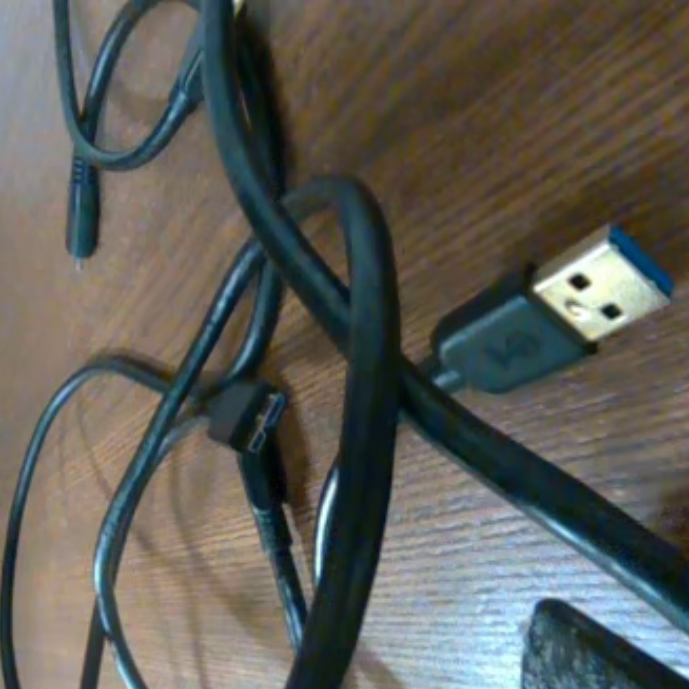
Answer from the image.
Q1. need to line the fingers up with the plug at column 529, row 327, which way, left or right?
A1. right

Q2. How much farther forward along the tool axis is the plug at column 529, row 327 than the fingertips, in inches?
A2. 0.7

